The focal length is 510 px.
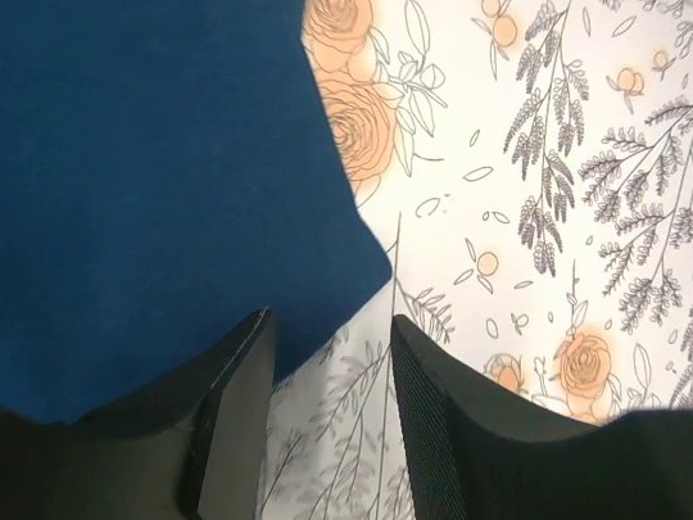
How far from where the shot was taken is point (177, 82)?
0.155 m

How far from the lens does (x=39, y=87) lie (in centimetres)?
14.6

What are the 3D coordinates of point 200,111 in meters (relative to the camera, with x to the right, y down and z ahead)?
(-0.046, -0.047, 0.158)

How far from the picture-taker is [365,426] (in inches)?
7.32

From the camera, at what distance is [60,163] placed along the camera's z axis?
0.148 metres

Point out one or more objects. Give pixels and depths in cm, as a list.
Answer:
- navy t-shirt (100, 143): 15.1 cm

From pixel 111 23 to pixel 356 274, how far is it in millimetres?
110

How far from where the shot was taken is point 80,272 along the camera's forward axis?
151 millimetres

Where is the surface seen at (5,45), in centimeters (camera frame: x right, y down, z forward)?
(-9.9, -6.2, 14.3)

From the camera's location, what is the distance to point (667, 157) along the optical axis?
0.720ft

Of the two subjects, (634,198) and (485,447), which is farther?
(634,198)

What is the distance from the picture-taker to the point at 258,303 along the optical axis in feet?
0.546

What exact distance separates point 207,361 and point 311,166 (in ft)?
0.287

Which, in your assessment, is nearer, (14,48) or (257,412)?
(257,412)

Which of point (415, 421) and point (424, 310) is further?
point (424, 310)

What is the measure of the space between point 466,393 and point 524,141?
0.461 ft

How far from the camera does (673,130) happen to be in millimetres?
219

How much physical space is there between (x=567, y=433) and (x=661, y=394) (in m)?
0.201
